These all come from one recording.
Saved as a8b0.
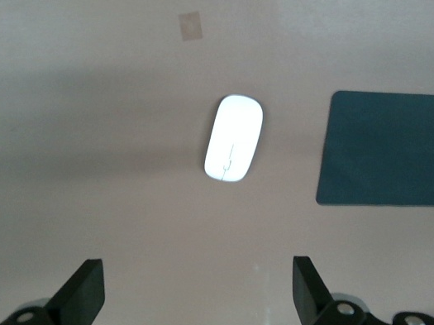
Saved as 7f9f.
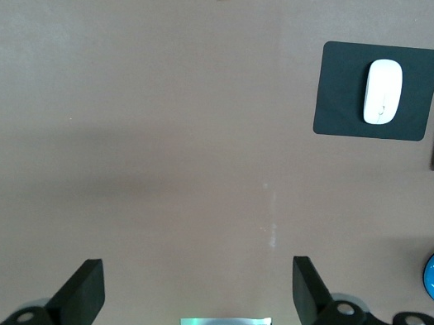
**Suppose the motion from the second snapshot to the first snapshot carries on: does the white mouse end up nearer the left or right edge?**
Left

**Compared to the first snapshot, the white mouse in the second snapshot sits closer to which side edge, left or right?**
Right

